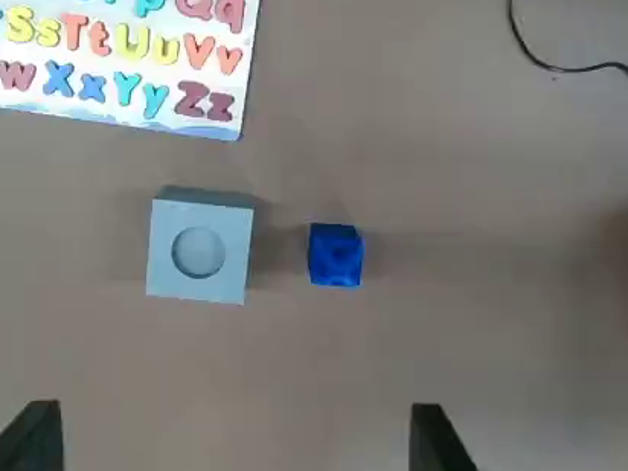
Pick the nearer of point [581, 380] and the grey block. Pretty sure it's the grey block.
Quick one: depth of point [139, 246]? 0.599m, roughly.
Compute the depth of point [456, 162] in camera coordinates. Depth: 0.612m.
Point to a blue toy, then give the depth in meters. [334, 258], 0.544m
